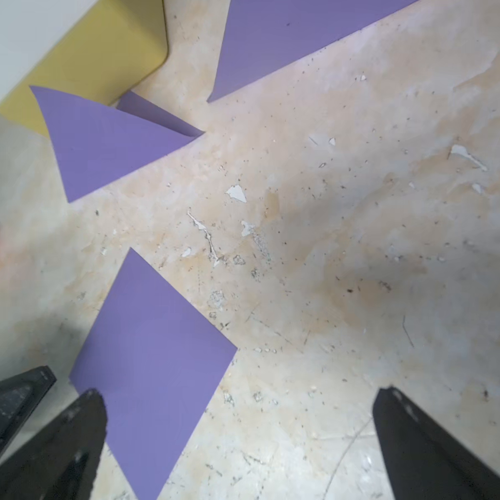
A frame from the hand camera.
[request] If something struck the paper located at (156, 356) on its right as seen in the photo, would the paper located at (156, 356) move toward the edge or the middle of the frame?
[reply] The edge
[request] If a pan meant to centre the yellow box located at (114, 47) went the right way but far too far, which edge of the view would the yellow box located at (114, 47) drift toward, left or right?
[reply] Right
